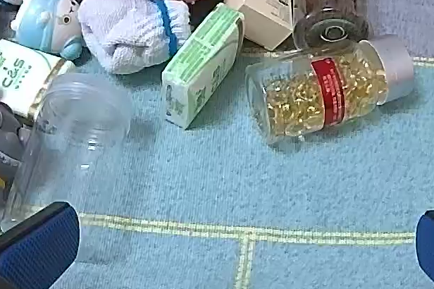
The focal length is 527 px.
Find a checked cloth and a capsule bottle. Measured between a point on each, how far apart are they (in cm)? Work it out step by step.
Checked cloth: at (337, 170), depth ≈ 29.7 cm
Capsule bottle: at (328, 89), depth ≈ 28.1 cm
Offset across the image ≈ 4.7 cm
Depth offset = 29.7 - 28.1 = 1.6 cm
Distance = √(offset across the image² + depth offset²) = √(4.7² + 1.6²) = 5.0 cm
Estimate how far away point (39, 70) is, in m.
0.318
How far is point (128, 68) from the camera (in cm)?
31.9
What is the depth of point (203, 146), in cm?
30.8
